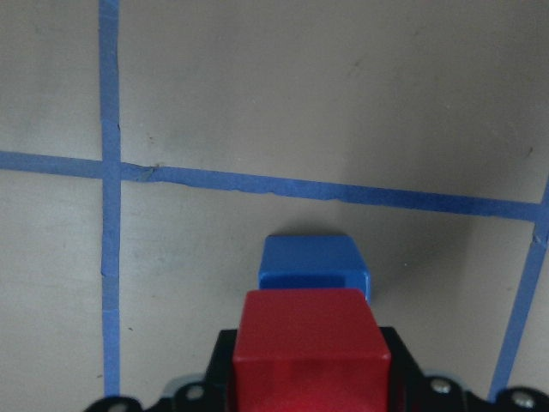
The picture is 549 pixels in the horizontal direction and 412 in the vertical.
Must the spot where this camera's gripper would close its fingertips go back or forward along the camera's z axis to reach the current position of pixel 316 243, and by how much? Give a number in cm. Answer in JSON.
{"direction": "forward", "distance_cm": 5.0}

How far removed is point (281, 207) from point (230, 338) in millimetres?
89

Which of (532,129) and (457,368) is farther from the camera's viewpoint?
(457,368)

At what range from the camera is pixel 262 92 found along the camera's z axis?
20.3 centimetres

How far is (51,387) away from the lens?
25.1 centimetres

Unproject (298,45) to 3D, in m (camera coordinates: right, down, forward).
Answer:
(0.011, -0.080, 0.197)

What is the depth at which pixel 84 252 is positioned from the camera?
227 millimetres

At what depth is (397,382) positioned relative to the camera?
0.12m

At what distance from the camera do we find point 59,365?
246 millimetres

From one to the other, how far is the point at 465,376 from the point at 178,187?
0.20 meters

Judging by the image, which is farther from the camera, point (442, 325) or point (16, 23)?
point (442, 325)

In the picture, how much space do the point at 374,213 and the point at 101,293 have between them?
0.16m

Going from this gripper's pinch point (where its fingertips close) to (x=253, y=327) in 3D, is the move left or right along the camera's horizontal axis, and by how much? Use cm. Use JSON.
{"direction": "left", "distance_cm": 2.0}

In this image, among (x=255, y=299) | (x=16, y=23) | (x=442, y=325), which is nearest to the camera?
(x=255, y=299)

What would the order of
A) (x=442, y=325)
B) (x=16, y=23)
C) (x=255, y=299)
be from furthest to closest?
(x=442, y=325), (x=16, y=23), (x=255, y=299)

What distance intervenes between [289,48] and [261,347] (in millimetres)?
142

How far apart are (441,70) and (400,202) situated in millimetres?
69

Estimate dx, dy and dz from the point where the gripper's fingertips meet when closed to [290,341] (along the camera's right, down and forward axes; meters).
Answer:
(-0.007, -0.013, -0.029)

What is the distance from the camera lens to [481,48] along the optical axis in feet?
0.64

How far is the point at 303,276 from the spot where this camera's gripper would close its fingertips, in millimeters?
31

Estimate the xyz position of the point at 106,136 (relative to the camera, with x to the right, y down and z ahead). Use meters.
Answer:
(-0.090, -0.037, 0.211)

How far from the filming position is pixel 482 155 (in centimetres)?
20.9

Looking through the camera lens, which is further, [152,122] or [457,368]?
[457,368]

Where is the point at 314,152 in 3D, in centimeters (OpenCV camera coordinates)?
(2.0, -2.8, 21.0)

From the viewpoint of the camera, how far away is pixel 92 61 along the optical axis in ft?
0.66

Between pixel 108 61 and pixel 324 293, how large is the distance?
0.510 ft

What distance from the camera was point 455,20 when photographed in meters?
0.19
